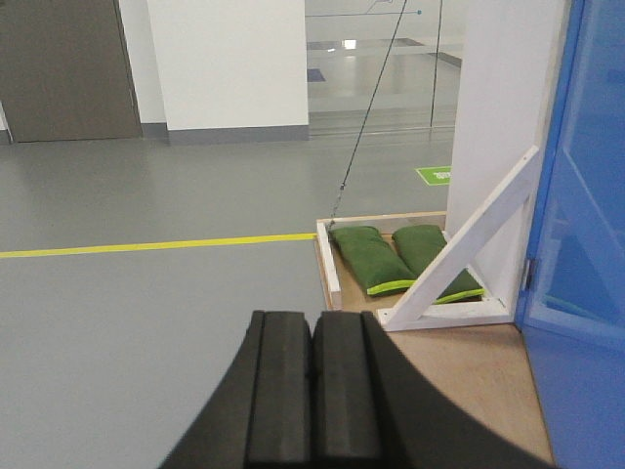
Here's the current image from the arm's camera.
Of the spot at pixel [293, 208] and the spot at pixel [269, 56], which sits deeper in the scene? The spot at pixel [269, 56] is deeper.
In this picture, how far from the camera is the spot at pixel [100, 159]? Around 3.09 meters.
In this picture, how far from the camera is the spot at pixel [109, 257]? 1.97 meters, roughly.
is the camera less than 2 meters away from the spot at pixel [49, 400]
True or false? True
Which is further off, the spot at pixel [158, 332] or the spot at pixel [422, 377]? The spot at pixel [158, 332], I'd say.
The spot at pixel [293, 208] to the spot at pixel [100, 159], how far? Close to 1.50 meters.
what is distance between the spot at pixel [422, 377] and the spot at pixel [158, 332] About 1.55 meters.
